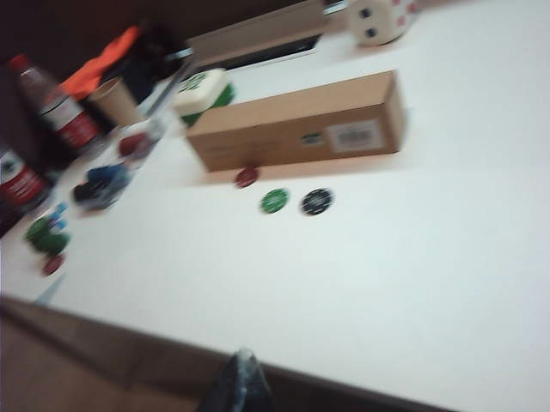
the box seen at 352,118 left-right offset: Right: 8.2 cm.
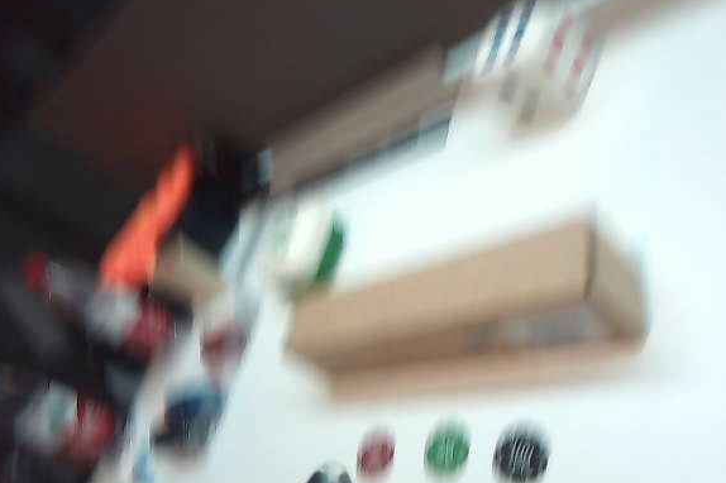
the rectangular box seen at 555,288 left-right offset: Right: 10.6 cm.
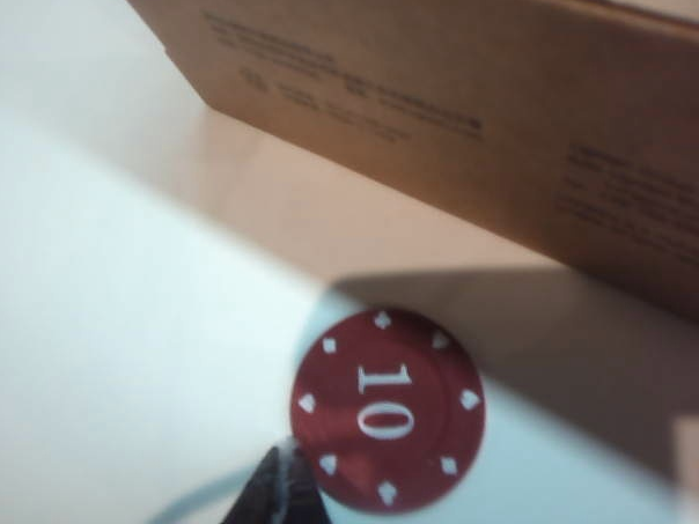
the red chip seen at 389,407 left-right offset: Right: 1.9 cm.
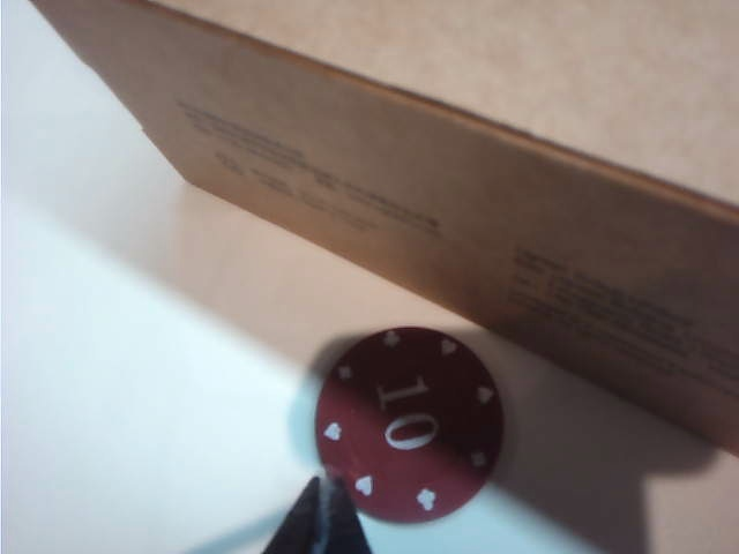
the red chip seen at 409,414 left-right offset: Right: 1.5 cm.
